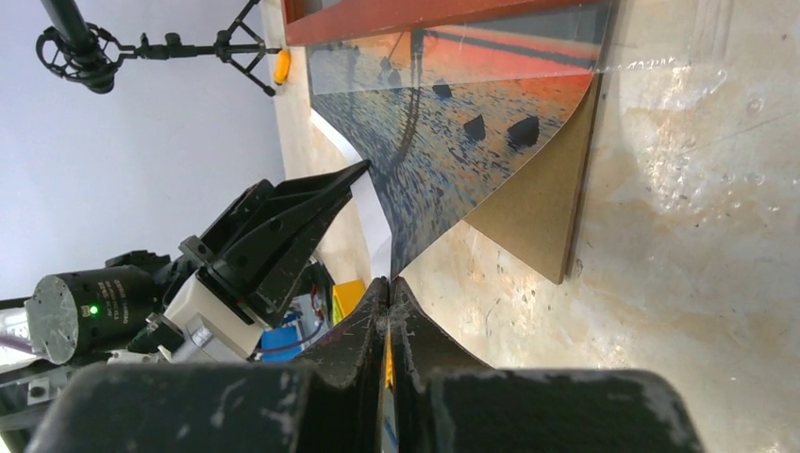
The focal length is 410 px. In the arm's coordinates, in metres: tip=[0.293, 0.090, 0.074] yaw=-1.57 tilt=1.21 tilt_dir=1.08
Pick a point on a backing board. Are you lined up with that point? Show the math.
Backing board: pixel (542, 208)
Spot straight below the gripper: (526, 254)
Offset right in the picture ~ 0.006 m
Offset up in the picture ~ 0.023 m
Picture right, in the arm's axes = (cos(yaw), sin(yaw)) = (cos(-1.57), sin(-1.57)) = (0.001, -1.000)
Picture up, in the arm's axes = (-sin(yaw), cos(yaw)) = (1.000, 0.001)
Move = offset right * picture right + offset up * picture up = 0.006 * (0.001, -1.000) + 0.023 * (1.000, 0.001) = (0.023, -0.006) m
New position = tip + move = (0.293, 0.090) + (0.023, -0.006) = (0.316, 0.084) m
Length of the move = sqrt(0.023**2 + (-0.006)**2) = 0.024 m
Lined up (within 0.02 m)? 0.024 >= 0.02, so no
